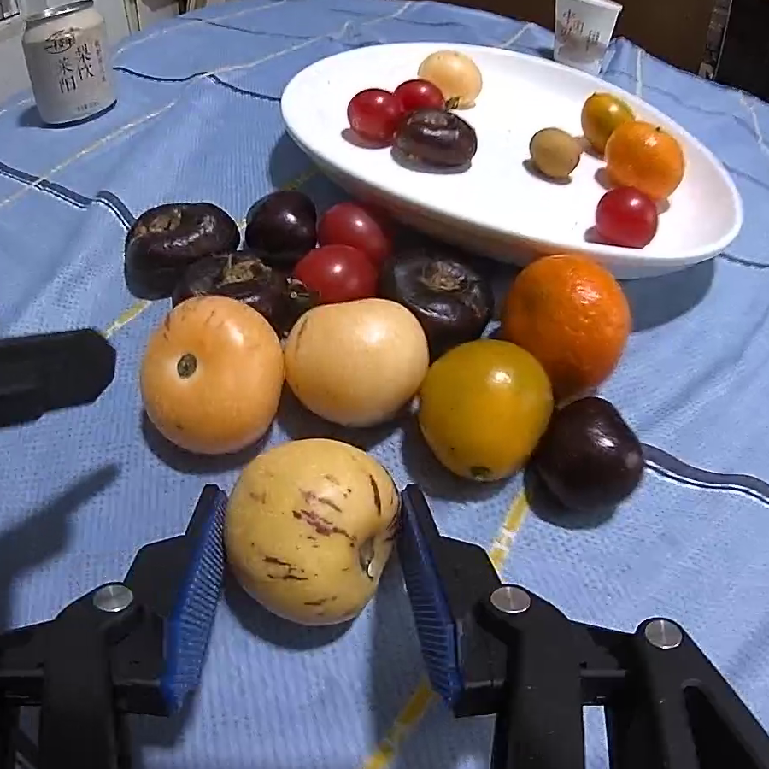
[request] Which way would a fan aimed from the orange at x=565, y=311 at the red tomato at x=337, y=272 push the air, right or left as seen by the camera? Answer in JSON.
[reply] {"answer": "left"}
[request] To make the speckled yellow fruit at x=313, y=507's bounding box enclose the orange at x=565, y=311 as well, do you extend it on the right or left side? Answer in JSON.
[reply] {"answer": "right"}
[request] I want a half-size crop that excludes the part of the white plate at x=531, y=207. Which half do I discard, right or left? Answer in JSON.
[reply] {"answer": "right"}
